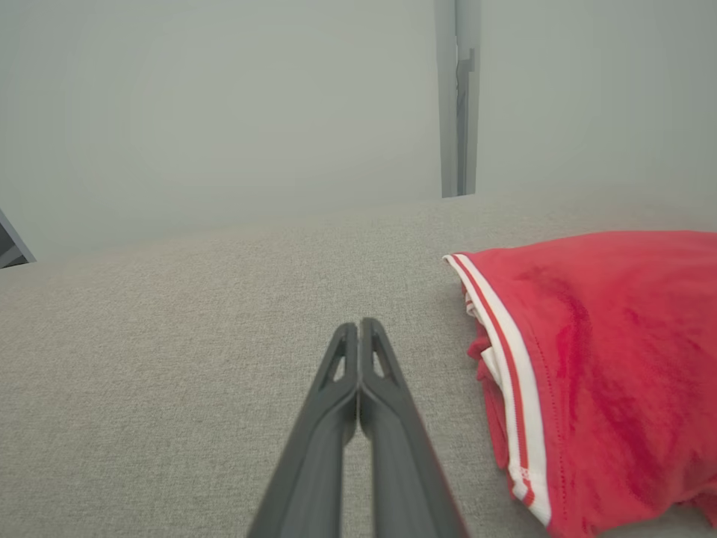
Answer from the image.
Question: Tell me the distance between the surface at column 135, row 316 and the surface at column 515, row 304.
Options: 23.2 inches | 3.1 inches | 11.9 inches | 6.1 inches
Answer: 11.9 inches

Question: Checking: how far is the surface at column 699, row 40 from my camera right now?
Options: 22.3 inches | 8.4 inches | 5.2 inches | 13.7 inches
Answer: 22.3 inches

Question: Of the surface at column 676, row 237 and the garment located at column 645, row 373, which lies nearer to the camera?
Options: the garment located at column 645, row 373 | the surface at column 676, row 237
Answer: the garment located at column 645, row 373

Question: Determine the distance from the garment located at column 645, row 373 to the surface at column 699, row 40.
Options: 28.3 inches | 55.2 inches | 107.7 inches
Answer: 28.3 inches

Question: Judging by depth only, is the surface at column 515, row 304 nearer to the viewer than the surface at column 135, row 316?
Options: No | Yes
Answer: Yes

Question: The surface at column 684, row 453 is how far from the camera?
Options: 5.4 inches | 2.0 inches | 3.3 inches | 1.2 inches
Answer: 5.4 inches

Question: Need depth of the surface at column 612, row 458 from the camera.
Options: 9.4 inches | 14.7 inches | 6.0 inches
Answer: 6.0 inches

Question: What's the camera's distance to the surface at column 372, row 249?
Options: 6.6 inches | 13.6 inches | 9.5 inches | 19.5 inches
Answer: 13.6 inches

